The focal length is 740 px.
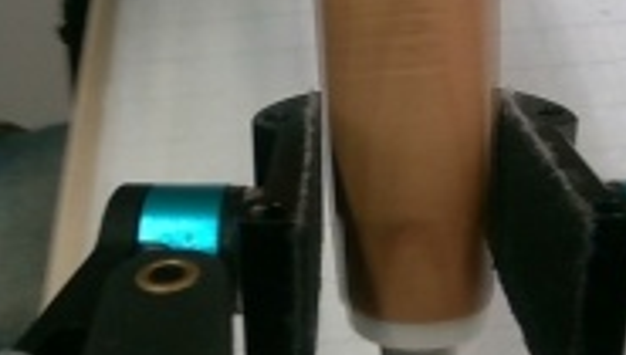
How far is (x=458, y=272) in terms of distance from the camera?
87 mm

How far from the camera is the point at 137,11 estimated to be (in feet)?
1.010

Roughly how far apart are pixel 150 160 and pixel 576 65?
16.3cm

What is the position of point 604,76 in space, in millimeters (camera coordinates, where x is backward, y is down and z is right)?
(-271, -38, 109)

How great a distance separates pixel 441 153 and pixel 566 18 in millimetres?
233

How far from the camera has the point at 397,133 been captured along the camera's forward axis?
8.0cm

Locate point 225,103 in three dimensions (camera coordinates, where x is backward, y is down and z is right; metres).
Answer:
(-0.277, -0.028, -0.033)

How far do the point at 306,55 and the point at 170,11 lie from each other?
2.50 inches

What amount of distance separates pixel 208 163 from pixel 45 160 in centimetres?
14.2

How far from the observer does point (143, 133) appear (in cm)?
27.3

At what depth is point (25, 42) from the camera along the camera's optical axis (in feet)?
3.846

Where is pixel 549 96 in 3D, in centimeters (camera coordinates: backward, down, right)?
(-26.7, -3.0, 8.7)

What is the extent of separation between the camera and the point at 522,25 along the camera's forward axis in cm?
28.8

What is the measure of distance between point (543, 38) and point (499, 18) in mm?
24

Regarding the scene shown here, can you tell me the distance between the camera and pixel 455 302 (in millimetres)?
88

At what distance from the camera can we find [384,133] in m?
0.080

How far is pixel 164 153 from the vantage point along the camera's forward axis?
10.52 inches
